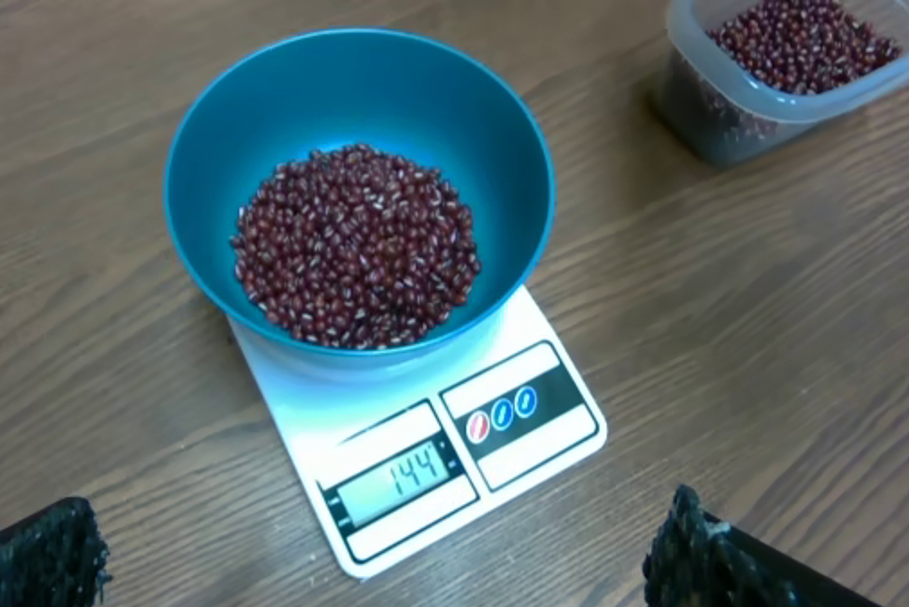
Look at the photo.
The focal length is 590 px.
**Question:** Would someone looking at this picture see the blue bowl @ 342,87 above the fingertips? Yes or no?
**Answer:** Yes.

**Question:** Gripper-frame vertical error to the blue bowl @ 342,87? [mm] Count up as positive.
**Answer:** 50

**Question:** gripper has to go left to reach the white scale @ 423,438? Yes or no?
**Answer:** No.

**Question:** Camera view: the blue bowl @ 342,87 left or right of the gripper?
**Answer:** left

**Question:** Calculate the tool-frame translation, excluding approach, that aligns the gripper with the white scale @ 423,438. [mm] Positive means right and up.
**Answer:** [19, -105]

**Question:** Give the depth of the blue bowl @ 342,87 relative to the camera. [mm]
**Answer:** 301

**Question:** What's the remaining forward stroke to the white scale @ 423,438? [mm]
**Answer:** 165

